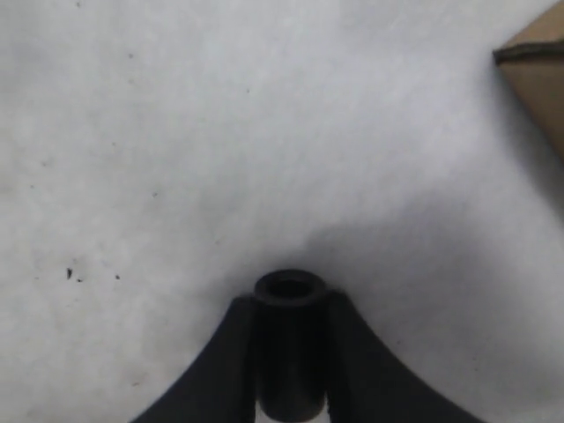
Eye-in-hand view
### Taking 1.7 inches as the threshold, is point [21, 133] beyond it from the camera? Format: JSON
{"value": true}

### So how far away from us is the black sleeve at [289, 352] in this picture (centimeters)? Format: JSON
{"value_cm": 10.1}

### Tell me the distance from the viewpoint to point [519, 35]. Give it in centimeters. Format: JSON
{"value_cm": 9.4}

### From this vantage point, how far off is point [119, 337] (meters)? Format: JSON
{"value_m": 0.125}

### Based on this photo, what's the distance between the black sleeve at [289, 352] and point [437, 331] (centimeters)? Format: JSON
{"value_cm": 4.5}

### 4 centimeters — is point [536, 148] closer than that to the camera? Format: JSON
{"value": false}

